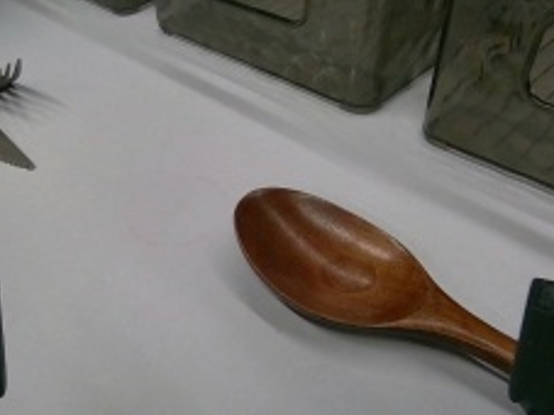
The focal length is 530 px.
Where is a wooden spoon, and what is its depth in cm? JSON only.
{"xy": [350, 274], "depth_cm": 15.8}
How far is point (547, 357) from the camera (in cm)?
7.8
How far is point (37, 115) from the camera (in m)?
0.262
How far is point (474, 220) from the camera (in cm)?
18.2
